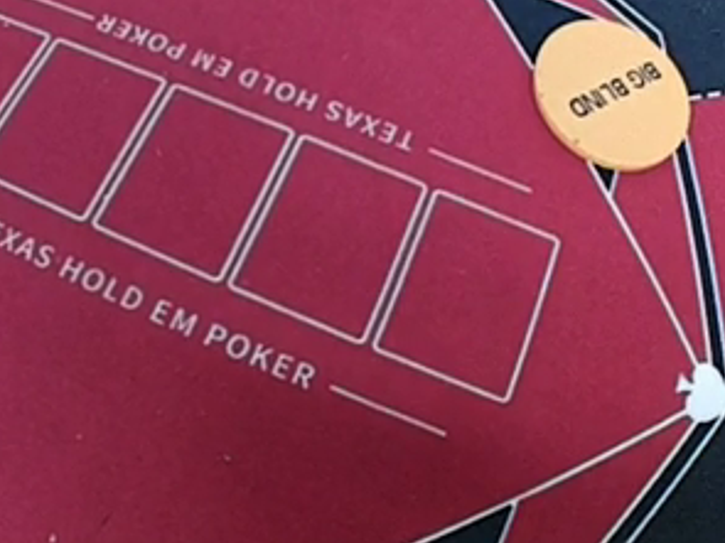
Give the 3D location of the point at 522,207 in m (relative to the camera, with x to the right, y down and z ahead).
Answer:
(0.042, -0.016, 0.215)

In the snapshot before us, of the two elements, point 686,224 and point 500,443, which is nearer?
point 500,443

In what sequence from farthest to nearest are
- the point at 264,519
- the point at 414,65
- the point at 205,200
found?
the point at 414,65 → the point at 205,200 → the point at 264,519

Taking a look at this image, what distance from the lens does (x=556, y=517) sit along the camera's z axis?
0.619 feet

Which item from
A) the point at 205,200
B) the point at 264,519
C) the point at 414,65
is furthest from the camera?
the point at 414,65

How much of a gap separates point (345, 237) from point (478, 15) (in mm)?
81

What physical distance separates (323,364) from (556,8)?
130 millimetres

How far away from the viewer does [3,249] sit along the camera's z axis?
0.629ft

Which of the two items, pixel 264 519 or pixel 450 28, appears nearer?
pixel 264 519

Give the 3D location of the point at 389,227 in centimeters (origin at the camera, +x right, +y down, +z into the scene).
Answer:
(0.7, -1.1, 20.8)

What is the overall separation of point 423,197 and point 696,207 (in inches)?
3.12

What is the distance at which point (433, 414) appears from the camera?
193mm

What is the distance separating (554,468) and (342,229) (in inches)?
3.06

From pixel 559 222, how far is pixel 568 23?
6.6 centimetres

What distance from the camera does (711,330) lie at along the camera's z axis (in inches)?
8.28

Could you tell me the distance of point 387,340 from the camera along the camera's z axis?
7.79 inches

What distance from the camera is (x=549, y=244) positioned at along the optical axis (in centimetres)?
21.2

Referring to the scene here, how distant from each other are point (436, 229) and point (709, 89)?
102mm

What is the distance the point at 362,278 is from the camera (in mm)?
202

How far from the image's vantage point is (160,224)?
200 mm

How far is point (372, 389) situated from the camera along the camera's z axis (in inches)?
7.60

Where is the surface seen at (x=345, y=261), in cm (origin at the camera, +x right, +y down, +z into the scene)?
(-0.4, -0.2, 20.3)

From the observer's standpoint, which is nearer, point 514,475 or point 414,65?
point 514,475
